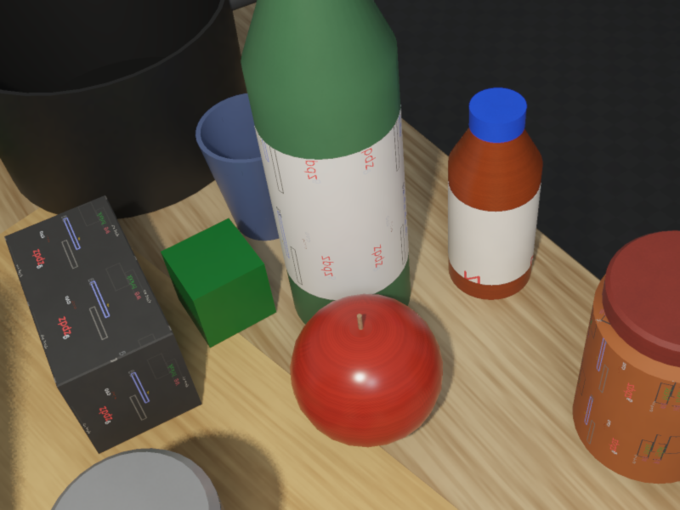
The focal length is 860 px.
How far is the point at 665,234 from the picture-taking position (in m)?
0.406

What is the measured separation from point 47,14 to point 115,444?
1.224 feet

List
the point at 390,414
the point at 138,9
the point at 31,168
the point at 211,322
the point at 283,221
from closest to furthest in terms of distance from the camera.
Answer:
the point at 390,414 < the point at 283,221 < the point at 211,322 < the point at 31,168 < the point at 138,9

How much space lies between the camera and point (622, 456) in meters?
0.436

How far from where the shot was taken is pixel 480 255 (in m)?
0.511

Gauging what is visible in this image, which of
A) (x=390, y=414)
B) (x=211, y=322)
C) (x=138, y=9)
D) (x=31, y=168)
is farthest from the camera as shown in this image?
(x=138, y=9)

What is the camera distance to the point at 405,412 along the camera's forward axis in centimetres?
43.6

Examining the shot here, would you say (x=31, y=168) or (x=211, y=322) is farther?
(x=31, y=168)

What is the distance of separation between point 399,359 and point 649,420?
0.121 metres

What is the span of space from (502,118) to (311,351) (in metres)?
0.157

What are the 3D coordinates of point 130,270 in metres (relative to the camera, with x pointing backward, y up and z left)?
(-0.487, -0.009, 0.119)

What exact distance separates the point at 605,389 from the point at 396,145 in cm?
15.8

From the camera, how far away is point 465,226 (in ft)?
1.641

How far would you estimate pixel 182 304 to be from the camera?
55.9cm

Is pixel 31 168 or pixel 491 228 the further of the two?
pixel 31 168

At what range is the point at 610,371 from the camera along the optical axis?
40.0 cm

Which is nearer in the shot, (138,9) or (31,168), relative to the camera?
(31,168)

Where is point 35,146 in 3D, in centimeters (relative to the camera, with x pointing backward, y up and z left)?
(-57.1, 7.2, 20.2)

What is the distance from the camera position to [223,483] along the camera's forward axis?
0.473 metres

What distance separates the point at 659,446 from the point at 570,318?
122 mm

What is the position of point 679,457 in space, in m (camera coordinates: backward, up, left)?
(-0.423, -0.100, -0.167)

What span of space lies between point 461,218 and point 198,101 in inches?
8.06

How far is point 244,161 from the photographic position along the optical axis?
1.723 feet
